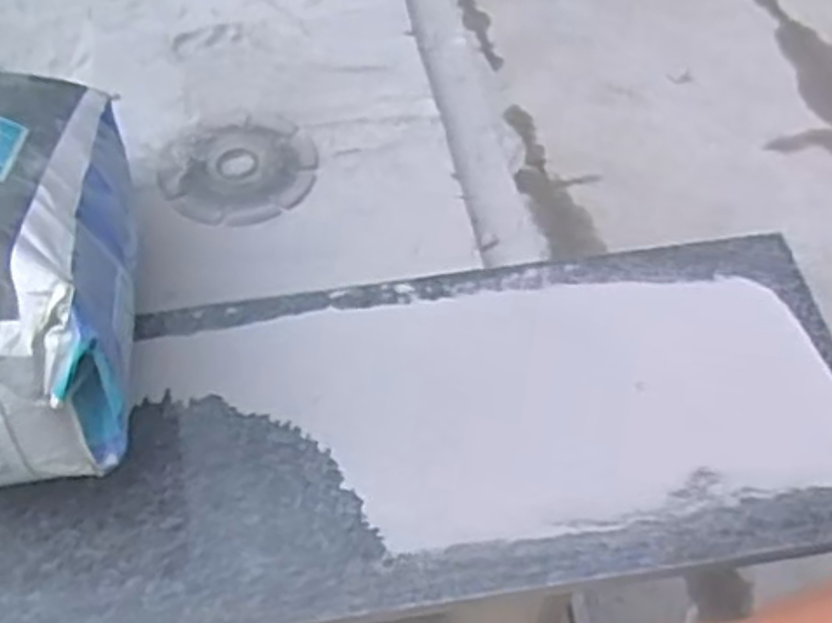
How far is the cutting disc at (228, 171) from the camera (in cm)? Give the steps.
Edge pixels: (159, 189), (317, 156)
Physical size ≈ 11.2 cm
Size in the image = √((317 - 159)² + (189 - 156)²) = 161 px
Focal length ≈ 1000 px
Depth = focal length × physical size / size in the image = 1000 × 11.2 / 161 = 69.6 cm
